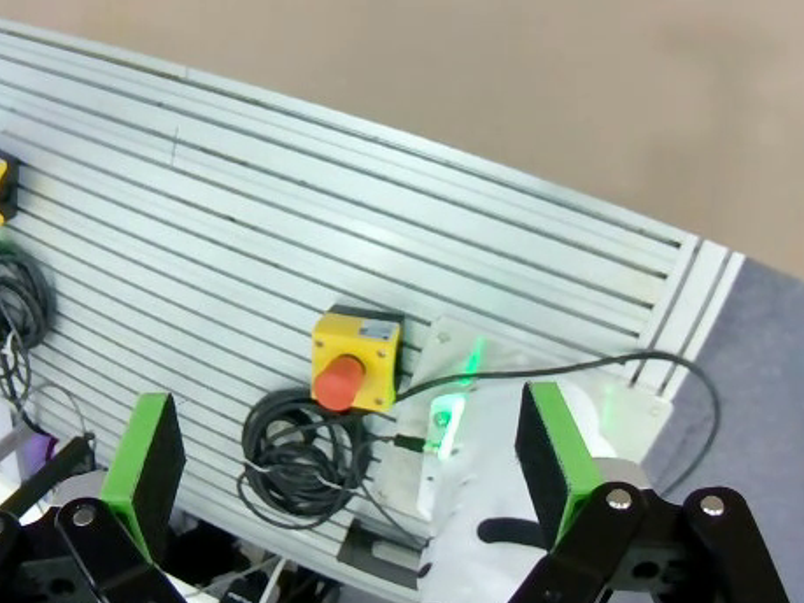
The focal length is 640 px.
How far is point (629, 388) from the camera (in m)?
0.53
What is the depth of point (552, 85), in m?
0.35
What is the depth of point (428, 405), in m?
0.59
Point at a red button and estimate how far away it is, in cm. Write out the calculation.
Location: (337, 384)
Edge pixels: (325, 405), (352, 356)
Span in pixels = sqrt((352 - 325)^2 + (405 - 356)^2) = 56 px
Actual span: about 4.9 cm
Distance = focal length * actual span / span in pixels = 640 * 4.9 / 56 = 56.0 cm
